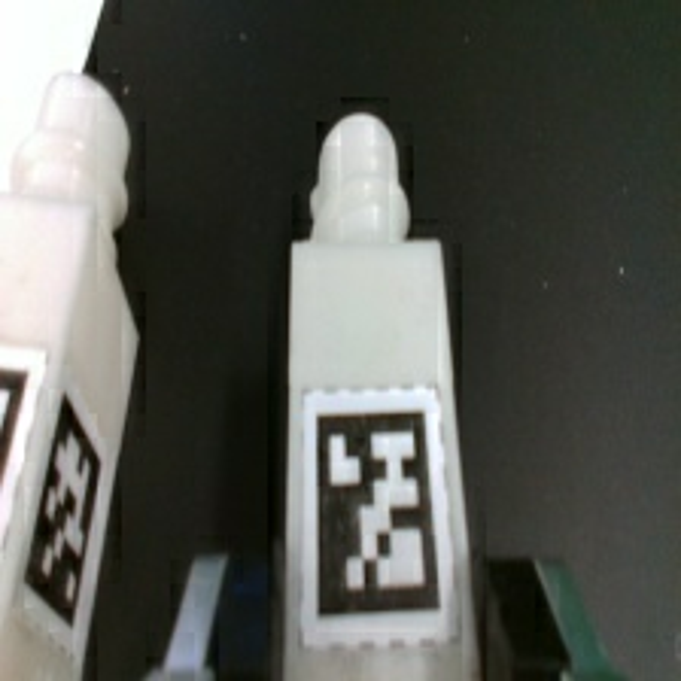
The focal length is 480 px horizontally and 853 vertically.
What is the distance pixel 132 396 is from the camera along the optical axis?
0.12 metres

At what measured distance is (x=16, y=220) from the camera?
0.10 meters

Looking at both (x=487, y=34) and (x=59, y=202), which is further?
(x=487, y=34)

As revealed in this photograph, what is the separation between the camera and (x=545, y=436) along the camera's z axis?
0.12 meters

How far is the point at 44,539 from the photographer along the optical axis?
8.5cm

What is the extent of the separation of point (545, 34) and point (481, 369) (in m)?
0.08

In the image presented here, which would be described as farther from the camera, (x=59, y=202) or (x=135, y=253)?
(x=135, y=253)

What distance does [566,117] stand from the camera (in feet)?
0.51

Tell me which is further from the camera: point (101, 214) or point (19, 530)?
point (101, 214)

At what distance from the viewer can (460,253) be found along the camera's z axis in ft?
0.45

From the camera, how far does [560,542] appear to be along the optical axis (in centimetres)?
11.4

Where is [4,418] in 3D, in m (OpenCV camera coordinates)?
(-0.058, 0.008, 0.082)

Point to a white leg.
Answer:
(375, 366)

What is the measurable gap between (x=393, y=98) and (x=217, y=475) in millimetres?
85

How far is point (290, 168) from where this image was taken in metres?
0.14

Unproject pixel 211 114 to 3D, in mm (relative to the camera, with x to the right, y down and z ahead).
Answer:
(-41, -38, 146)

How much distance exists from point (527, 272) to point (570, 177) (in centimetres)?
2.7

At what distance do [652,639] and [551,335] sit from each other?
0.05 metres
